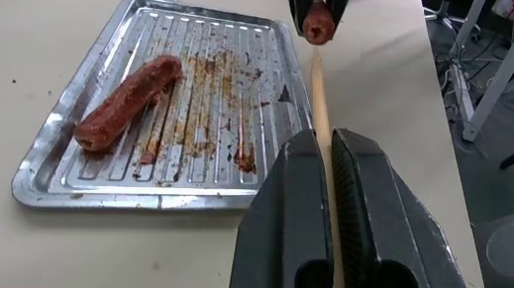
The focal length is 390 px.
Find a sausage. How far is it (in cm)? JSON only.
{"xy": [95, 133], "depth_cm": 19.2}
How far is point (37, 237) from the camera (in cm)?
15.0
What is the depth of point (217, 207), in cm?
17.3
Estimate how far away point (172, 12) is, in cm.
34.6
